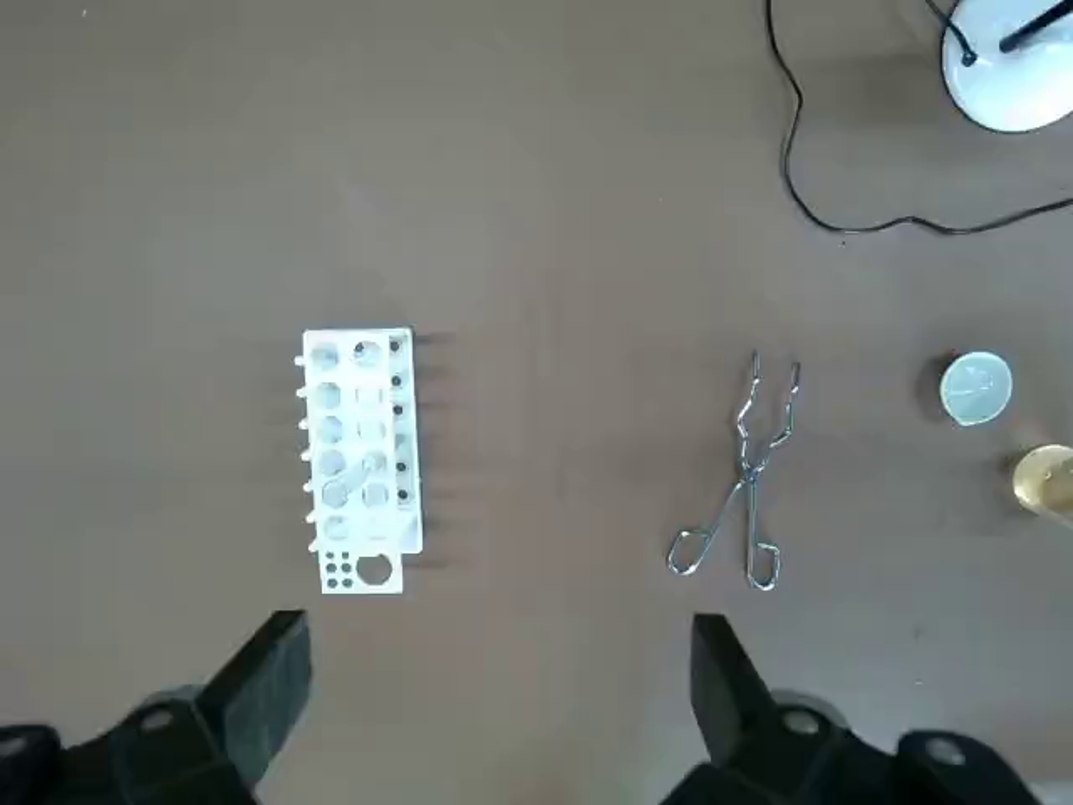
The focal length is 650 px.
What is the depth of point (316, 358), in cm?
52.3
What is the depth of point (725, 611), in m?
0.656
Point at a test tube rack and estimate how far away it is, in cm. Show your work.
Position in the image: (357, 460)
Opposite edges: (353, 329), (367, 592)
Size in pixels = sqrt((367 - 353)**2 + (592 - 329)**2) = 263 px
True size ~ 22.1 cm
Distance = focal length * true size / size in pixels = 650 * 22.1 / 263 = 54.6 cm
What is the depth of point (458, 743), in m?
0.684
